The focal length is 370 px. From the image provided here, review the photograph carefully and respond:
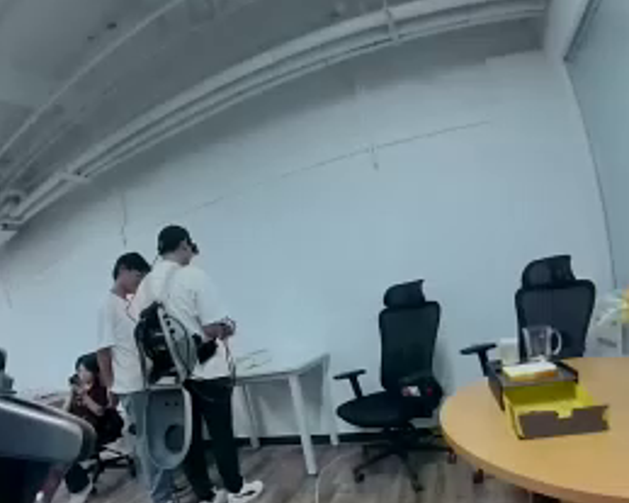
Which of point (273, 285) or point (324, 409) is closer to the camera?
point (324, 409)

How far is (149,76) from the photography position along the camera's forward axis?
3.149m

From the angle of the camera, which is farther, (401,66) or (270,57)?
(401,66)

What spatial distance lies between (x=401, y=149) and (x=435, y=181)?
1.125ft

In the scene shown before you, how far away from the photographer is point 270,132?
3109 millimetres

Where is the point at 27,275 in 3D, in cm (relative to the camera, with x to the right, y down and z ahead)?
(-378.1, 8.8, 423.9)

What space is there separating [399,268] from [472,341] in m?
0.715

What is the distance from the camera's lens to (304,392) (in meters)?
2.695

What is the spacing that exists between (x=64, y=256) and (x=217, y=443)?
336.7cm

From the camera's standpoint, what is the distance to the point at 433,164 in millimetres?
2576

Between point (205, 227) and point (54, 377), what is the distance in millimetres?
2939

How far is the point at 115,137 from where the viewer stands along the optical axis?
9.614 feet

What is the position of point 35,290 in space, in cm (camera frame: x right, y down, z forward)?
(-361.2, 28.3, 415.1)

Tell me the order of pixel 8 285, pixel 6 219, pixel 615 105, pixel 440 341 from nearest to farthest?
pixel 615 105 < pixel 440 341 < pixel 6 219 < pixel 8 285

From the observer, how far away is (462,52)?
8.549 feet

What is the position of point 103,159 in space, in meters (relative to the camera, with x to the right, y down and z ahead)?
(-1.875, -0.916, 3.181)

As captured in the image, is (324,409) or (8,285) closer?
(324,409)

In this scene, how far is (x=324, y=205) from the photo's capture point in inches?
112.01

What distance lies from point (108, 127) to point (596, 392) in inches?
164.10

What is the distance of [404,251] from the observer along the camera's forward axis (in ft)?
8.445

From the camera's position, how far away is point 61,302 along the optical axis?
3900 mm

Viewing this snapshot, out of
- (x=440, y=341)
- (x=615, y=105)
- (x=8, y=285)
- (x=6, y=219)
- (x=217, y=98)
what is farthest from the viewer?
(x=8, y=285)

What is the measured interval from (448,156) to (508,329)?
1.248 meters
